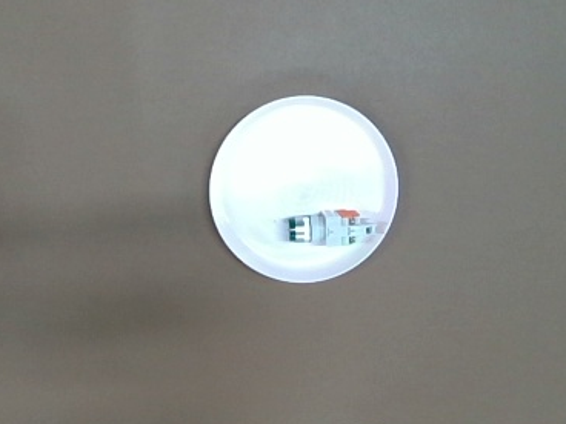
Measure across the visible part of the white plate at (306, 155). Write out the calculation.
Real size ≈ 18.5 cm
Opposite edges: (261, 273), (345, 105)
Size in the image = sqrt((345 - 261)^2 + (273 - 105)^2) = 188 px
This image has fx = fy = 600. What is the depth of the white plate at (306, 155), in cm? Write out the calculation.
Distance = focal length * real size / size in the image = 600 * 18.5 / 188 = 59.0 cm
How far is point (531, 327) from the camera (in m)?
0.617
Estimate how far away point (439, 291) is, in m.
0.614
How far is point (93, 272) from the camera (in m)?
0.623
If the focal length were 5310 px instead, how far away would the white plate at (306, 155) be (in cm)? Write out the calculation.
Distance = focal length * real size / size in the image = 5310 * 18.5 / 188 = 522.5 cm
